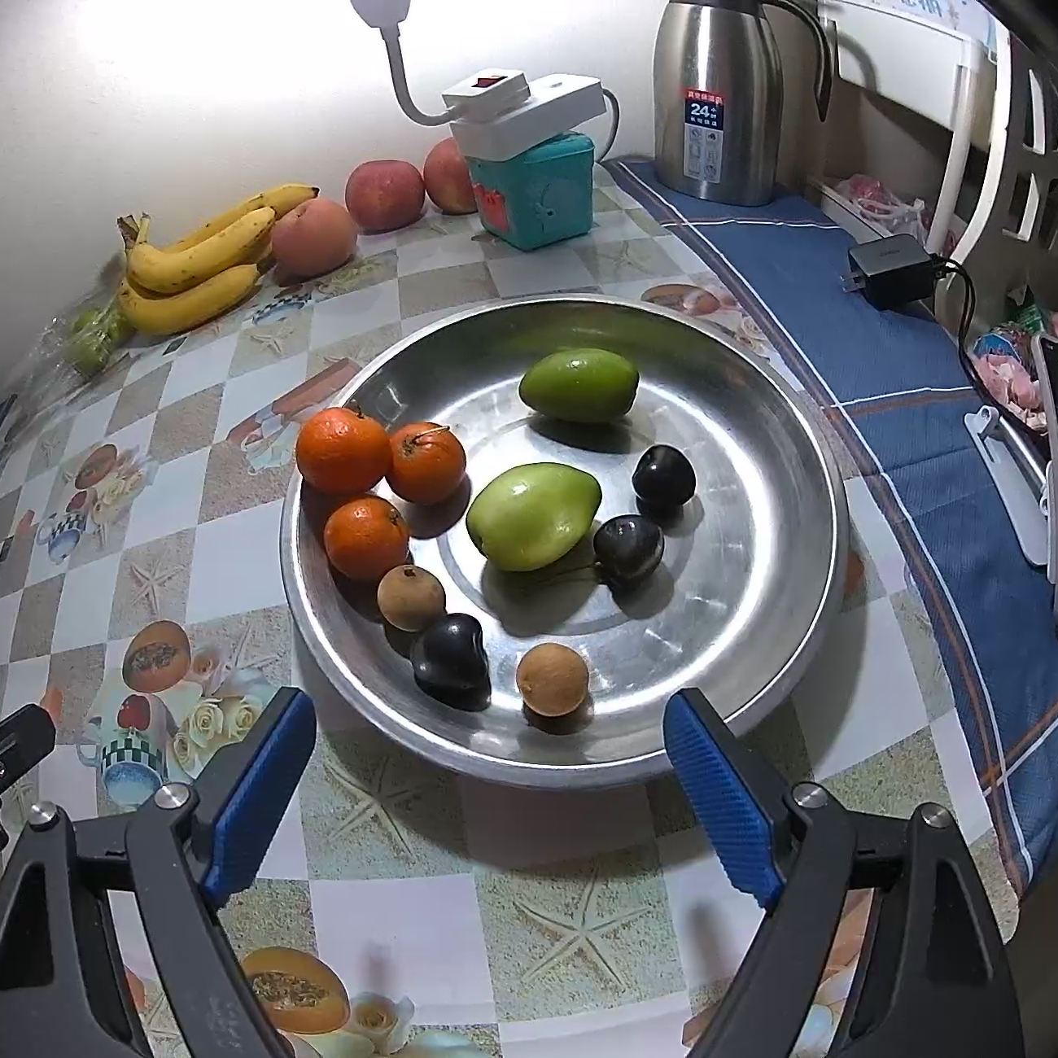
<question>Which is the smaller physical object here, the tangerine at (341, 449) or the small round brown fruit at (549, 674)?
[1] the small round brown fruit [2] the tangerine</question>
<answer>1</answer>
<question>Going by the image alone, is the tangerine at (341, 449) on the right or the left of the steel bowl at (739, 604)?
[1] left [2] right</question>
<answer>1</answer>
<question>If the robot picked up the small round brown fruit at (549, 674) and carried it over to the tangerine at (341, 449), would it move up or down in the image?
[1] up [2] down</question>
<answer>1</answer>
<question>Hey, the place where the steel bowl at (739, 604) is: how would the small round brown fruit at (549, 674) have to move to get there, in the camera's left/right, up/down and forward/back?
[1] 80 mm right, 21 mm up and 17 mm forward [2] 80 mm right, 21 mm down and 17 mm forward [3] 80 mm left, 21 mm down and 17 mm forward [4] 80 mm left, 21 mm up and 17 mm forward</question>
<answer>1</answer>
